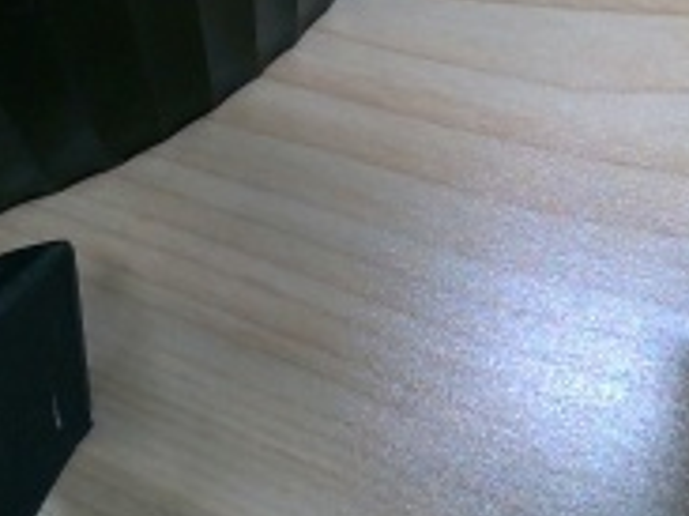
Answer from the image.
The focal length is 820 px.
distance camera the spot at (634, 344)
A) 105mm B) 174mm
A
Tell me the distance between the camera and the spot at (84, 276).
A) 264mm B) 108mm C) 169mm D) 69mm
B
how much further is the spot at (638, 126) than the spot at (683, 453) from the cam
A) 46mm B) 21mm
B
